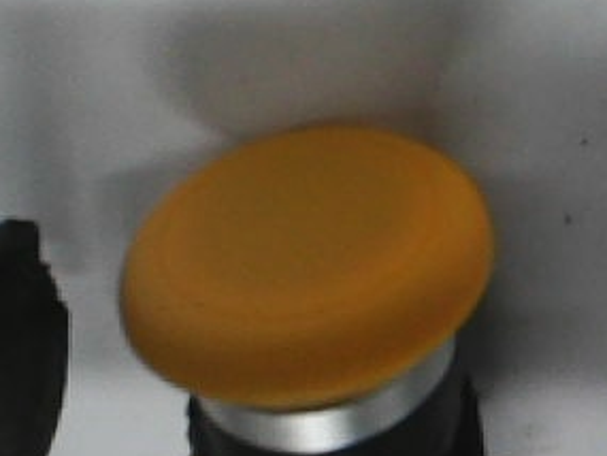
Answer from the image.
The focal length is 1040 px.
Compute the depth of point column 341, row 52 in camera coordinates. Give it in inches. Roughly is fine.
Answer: The camera is 5in from point column 341, row 52.
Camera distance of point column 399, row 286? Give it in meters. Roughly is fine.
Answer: Its depth is about 0.10m.
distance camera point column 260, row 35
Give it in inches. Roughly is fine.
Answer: Somewhere near 5in.
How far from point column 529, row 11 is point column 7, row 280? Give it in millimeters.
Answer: Roughly 61mm in a straight line.
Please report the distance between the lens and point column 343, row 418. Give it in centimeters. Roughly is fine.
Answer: Its depth is about 10cm.
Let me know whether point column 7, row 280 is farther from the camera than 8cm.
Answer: Yes.
